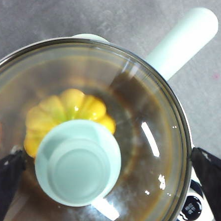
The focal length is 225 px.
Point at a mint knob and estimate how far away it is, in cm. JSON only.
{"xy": [77, 161], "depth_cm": 10.5}
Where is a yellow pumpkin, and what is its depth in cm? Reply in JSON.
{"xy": [70, 109], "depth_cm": 15.0}
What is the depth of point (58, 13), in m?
0.296
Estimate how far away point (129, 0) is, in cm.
30.9
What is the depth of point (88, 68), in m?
0.152
